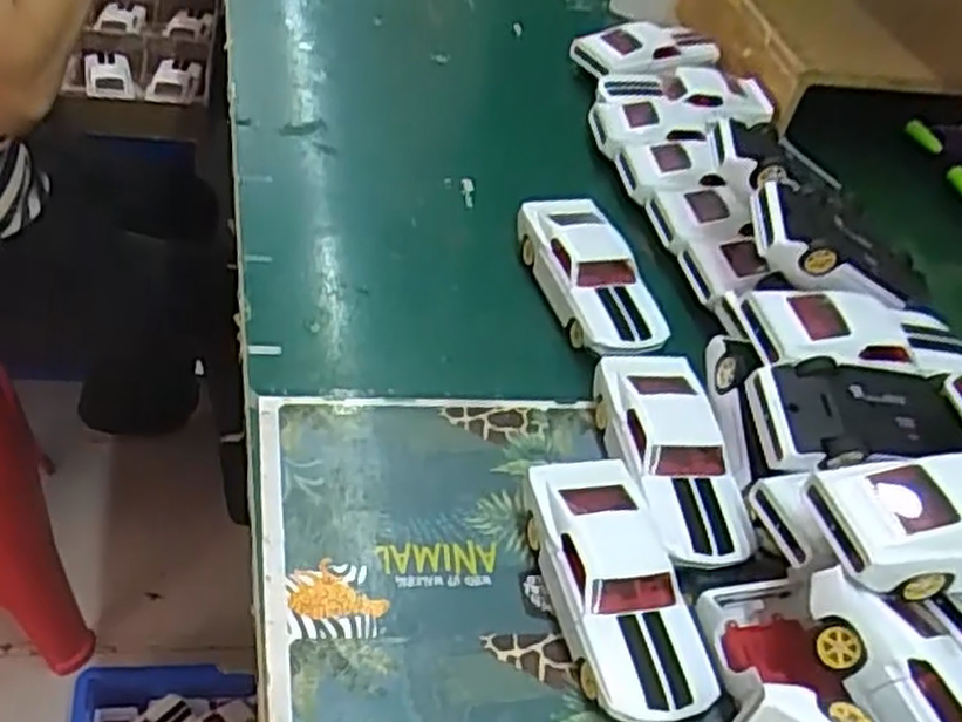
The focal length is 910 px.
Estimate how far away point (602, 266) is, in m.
0.53
